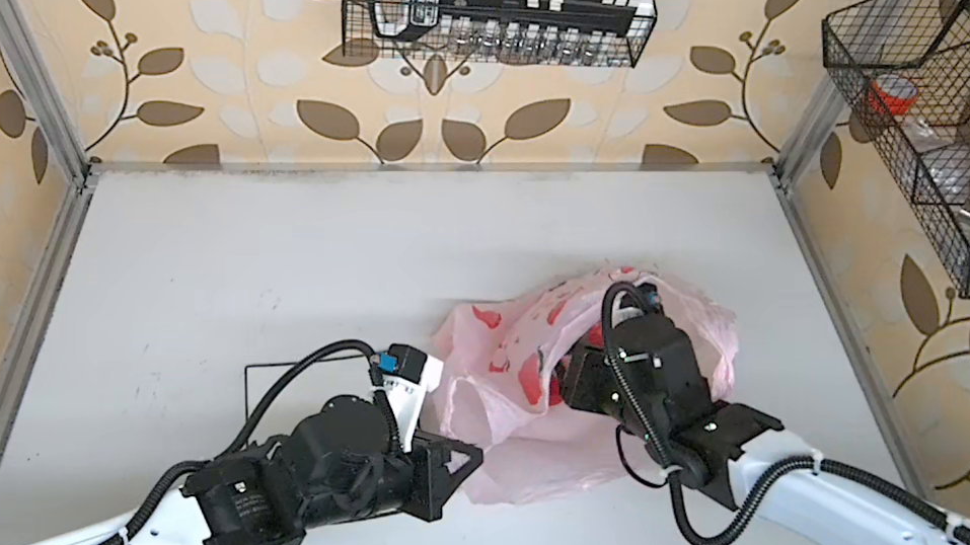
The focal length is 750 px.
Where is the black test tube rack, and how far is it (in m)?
(504, 11), 0.866 m
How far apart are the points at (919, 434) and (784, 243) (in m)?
0.315
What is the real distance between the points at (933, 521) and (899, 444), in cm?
59.1
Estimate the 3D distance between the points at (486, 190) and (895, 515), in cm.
82.1
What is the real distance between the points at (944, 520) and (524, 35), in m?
0.624
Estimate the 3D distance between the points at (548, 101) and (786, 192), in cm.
44.5
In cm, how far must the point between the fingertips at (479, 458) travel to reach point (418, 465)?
10.6
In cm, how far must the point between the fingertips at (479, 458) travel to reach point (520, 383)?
13.4
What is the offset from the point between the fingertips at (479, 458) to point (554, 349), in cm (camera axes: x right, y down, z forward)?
8.7, -9.7, 6.3
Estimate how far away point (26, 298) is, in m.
1.135
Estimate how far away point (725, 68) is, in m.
1.117
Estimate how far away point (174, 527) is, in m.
0.528
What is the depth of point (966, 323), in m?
0.889
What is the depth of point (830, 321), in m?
1.047
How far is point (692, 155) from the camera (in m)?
1.256
